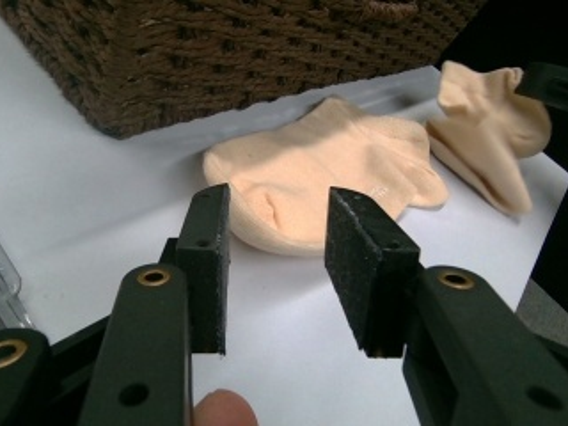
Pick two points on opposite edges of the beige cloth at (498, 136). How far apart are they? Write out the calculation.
Actual size ~ 8.5 cm
Opposite edges: (429, 119), (543, 148)
Apparent size = sqrt((543 - 429)**2 + (148 - 119)**2) = 118 px
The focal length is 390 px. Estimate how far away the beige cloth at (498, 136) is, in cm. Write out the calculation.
Distance from the camera = focal length * actual size / apparent size = 390 * 8.5 / 118 = 28.1 cm
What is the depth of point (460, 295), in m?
0.07
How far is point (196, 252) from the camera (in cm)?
7.4
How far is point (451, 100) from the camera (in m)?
0.28
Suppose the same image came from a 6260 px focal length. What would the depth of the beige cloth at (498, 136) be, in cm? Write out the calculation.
Distance from the camera = focal length * actual size / apparent size = 6260 * 8.5 / 118 = 450.9 cm
